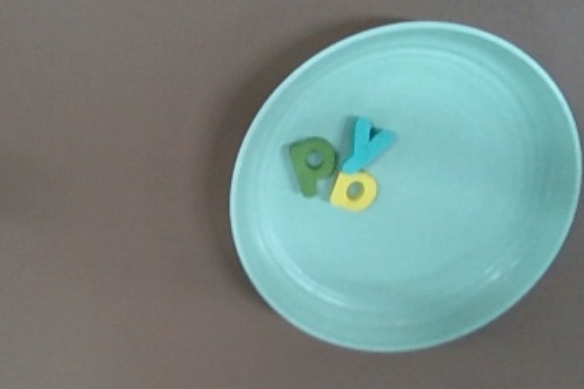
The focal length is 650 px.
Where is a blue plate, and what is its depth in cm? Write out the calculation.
Position in the image: (473, 187)
Endpoints: (232, 186), (579, 186)
Apparent span = 579 - 232 = 347 px
True span ≈ 19.6 cm
Distance = focal length * true span / apparent span = 650 * 19.6 / 347 = 36.7 cm
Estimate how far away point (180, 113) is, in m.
0.363
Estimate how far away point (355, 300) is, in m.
0.410
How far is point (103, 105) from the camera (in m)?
0.360
